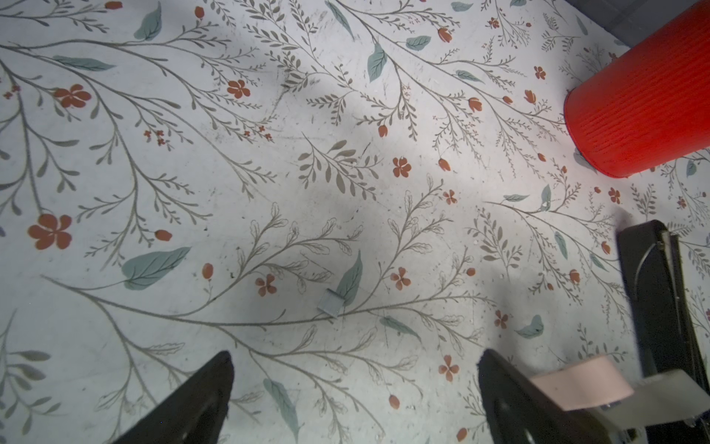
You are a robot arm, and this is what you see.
In camera coordinates, the red cup seen at (645,100) has a depth of 206 mm.
Of the point at (419,175) and the point at (359,277), the one in front from the camera's view is the point at (359,277).
From the lens, the point at (576,322) is about 202 mm away.
From the viewpoint of this photo, the point at (292,400) is 138 mm away.
From the look of it, the point at (271,335) is 143 mm from the camera.
The depth of the point at (182,210) is 147 mm.
The depth of the point at (132,32) is 165 mm.
